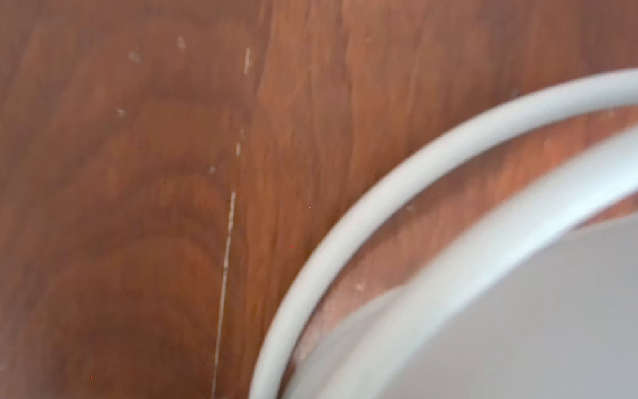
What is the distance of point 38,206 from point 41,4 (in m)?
0.033

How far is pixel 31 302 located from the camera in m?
0.076

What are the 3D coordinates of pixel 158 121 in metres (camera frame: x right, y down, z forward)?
(-0.030, -0.014, 0.075)

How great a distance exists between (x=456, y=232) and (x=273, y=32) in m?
0.058

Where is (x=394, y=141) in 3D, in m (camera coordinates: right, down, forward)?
(0.015, -0.011, 0.090)

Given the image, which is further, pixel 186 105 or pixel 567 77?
pixel 567 77

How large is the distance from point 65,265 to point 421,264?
75 mm

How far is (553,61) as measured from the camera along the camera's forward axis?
9.6cm

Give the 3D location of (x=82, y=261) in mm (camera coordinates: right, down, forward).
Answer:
(-46, 11, 77)

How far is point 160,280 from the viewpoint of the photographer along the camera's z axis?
0.082 metres

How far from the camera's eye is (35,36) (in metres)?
0.066

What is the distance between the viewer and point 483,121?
9.3 cm

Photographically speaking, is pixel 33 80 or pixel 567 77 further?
pixel 567 77

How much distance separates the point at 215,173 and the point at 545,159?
0.075 m

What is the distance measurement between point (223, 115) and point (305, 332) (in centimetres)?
4.8

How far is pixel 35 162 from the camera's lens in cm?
7.1

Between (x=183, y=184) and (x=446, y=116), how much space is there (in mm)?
56

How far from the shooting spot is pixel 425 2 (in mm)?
85

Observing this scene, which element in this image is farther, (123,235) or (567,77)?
(567,77)

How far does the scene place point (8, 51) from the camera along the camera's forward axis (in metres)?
0.066

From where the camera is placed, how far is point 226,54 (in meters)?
0.076
